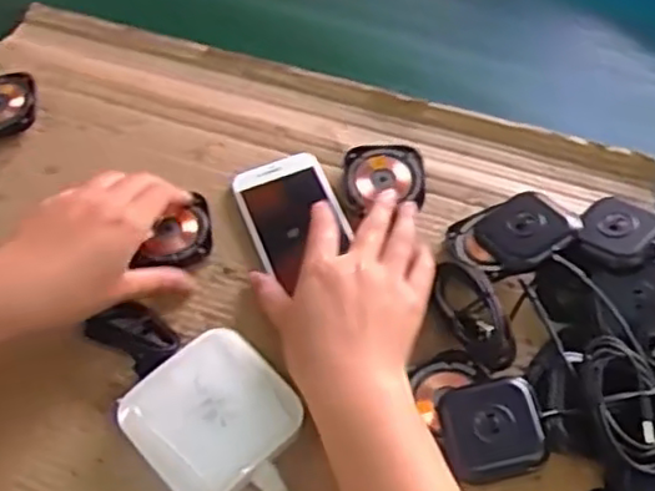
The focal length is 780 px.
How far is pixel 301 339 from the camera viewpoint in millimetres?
475

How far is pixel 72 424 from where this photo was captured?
504 millimetres

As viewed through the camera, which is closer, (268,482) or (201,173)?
(268,482)

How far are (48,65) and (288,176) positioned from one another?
240mm

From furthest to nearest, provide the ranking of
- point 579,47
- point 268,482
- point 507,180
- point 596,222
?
point 579,47 > point 507,180 > point 596,222 > point 268,482

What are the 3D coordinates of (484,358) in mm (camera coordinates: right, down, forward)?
(98, 71, 486)

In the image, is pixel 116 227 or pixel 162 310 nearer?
pixel 116 227

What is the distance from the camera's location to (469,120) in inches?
23.77

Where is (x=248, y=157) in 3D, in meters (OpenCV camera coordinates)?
(-0.061, -0.068, 0.608)

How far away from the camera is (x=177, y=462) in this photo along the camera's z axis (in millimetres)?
461

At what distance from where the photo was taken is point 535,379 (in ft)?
1.60

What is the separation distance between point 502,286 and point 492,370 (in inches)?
2.83

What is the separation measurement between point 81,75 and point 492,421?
0.44 metres

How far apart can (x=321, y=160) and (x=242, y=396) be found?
20.8 cm

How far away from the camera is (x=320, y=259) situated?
49.3 centimetres

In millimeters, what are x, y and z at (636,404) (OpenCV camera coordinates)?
(177, 91, 442)

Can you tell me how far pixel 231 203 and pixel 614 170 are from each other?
0.935 feet

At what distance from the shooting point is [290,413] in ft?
1.55

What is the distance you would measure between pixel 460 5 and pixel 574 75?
0.12 metres

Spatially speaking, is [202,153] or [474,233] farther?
[202,153]

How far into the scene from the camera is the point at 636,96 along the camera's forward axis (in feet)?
2.17

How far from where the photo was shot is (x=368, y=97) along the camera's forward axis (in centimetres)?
62.8

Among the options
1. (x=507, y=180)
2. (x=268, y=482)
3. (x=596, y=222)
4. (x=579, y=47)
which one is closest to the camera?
(x=268, y=482)
